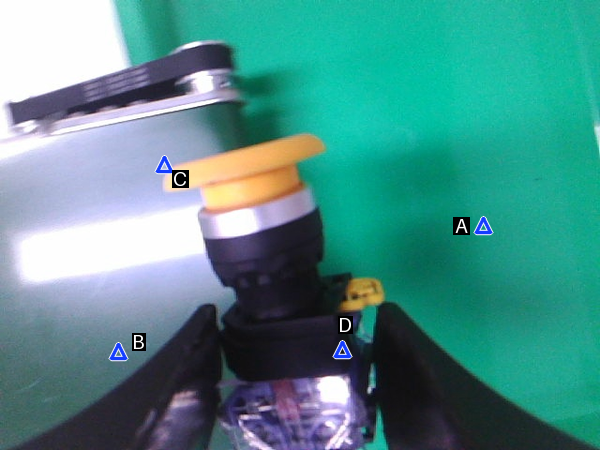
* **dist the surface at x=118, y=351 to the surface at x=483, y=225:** 20.8 cm.
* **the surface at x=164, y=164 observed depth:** 20.4 cm.
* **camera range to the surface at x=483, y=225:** 27.3 cm.
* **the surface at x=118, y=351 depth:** 20.6 cm.
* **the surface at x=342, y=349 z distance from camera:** 9.0 cm.
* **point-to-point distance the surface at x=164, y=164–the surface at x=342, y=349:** 14.1 cm.
